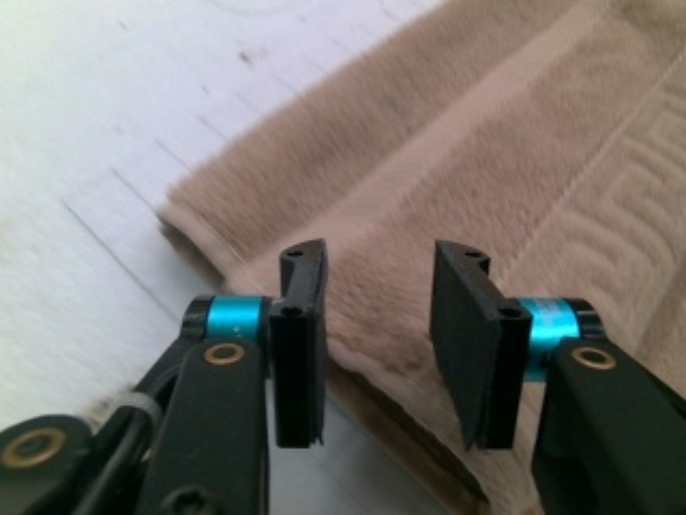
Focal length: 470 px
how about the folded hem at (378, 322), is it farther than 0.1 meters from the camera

Yes.

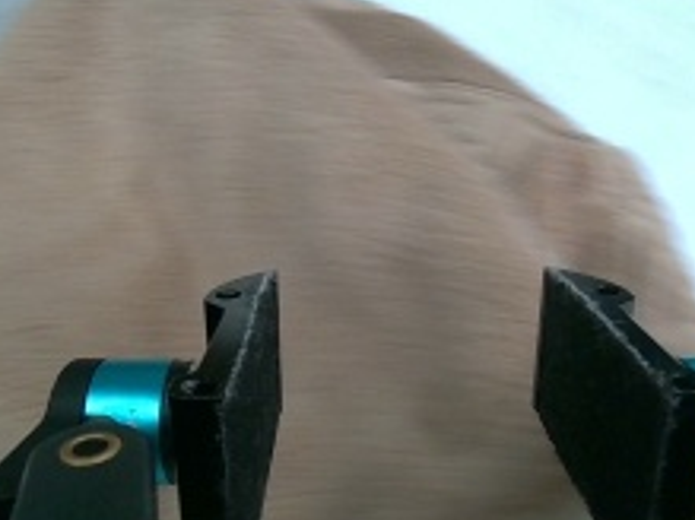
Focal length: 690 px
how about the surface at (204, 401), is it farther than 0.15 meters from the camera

No.

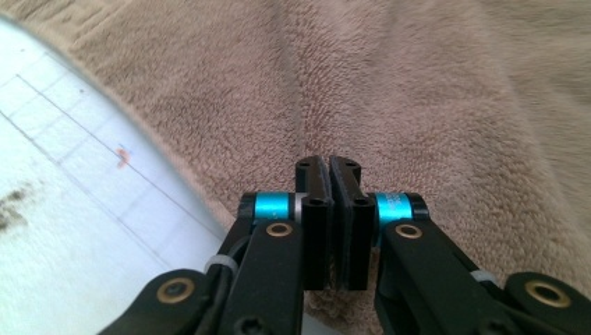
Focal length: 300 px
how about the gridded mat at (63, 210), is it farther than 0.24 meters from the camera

No.

